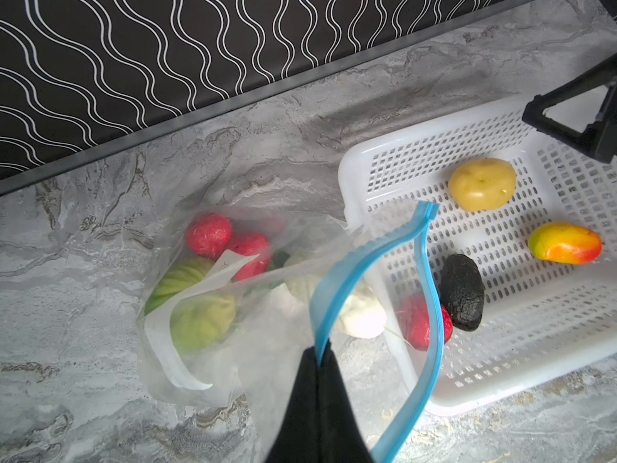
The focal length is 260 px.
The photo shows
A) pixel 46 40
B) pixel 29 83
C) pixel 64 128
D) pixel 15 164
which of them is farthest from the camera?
pixel 15 164

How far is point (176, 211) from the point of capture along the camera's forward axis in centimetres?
38.6

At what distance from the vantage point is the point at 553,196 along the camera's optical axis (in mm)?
358

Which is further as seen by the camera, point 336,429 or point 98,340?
point 98,340

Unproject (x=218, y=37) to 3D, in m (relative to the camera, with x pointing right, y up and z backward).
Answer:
(-0.121, 0.248, -0.347)

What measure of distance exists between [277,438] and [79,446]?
431 millimetres

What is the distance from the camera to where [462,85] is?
0.407 meters

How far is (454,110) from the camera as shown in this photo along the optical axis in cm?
40.0

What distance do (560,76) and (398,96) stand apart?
0.933 ft

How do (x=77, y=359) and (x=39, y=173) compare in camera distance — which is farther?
(x=39, y=173)

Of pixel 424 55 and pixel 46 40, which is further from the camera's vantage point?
pixel 424 55

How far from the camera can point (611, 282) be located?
1.025 feet

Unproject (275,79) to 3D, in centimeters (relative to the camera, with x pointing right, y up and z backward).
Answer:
(-5.6, 24.8, -44.2)

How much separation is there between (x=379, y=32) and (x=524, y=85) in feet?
0.854

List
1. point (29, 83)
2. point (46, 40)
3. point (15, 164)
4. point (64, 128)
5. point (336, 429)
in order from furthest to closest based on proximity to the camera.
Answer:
point (15, 164) → point (64, 128) → point (29, 83) → point (46, 40) → point (336, 429)

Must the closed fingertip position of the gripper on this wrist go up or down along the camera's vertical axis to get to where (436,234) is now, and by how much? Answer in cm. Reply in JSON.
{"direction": "up", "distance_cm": 4.2}

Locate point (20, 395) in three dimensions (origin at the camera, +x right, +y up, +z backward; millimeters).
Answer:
(-356, -189, -353)

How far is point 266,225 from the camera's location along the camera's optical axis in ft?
1.237

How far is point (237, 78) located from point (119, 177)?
0.751 ft

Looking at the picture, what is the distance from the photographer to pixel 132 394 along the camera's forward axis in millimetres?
348

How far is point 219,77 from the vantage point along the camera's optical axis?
40.2cm

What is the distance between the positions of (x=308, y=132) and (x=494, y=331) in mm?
358

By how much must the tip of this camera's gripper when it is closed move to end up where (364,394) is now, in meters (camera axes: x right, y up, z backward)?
(0.068, -0.148, -0.241)

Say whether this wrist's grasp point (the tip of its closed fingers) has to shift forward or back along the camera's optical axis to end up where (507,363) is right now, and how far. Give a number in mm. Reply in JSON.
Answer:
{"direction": "forward", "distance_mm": 162}

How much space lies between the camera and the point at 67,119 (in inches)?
14.84

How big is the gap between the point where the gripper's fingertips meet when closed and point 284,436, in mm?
35

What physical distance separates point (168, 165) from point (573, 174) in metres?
0.578
